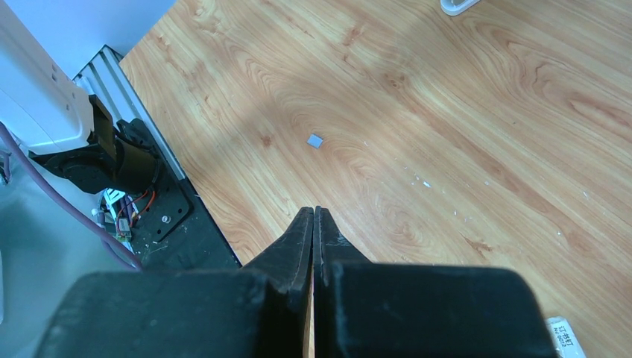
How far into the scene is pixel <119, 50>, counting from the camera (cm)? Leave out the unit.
60.5
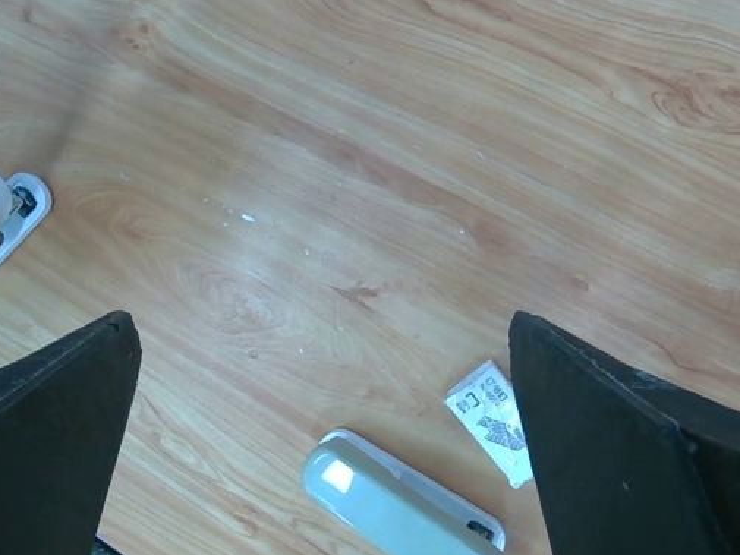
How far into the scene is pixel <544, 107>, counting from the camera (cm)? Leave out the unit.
31.9
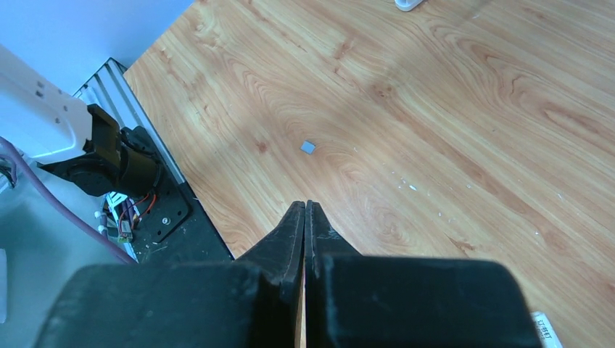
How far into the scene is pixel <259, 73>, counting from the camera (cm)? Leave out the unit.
45.8
